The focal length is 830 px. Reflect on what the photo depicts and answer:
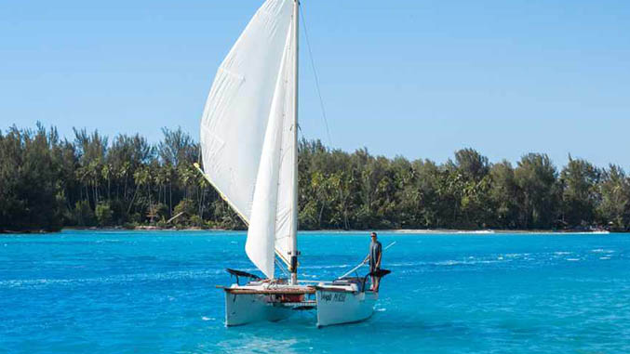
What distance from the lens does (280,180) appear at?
25.9m

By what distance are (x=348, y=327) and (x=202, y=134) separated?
7.70 m

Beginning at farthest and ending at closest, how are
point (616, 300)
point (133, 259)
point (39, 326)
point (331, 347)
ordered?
point (133, 259) > point (616, 300) > point (39, 326) > point (331, 347)

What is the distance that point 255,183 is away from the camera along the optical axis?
2613cm

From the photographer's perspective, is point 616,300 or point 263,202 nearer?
point 263,202

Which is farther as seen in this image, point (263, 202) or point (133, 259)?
point (133, 259)

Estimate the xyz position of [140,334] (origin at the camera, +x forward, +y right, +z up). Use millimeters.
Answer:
(25846, -5445, -4922)

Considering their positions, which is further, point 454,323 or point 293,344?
point 454,323

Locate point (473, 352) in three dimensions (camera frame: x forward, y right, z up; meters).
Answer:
(22.82, 4.36, -4.84)

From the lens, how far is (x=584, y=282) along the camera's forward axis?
45941 mm

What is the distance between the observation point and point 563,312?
31931 mm

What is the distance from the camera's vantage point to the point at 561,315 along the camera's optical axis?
102 ft

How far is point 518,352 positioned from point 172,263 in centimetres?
4000

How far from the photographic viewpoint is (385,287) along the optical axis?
42.2 meters

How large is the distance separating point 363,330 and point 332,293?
5.84 feet

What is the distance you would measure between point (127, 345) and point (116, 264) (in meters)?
34.7

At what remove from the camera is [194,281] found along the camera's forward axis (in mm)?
45007

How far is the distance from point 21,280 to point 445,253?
44853mm

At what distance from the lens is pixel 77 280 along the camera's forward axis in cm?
4486

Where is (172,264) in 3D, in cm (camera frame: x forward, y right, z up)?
(5857, -1006, -618)

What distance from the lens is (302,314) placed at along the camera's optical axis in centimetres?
2891

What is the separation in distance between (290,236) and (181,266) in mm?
32335

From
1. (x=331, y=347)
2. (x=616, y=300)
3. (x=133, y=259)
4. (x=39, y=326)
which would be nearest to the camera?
(x=331, y=347)
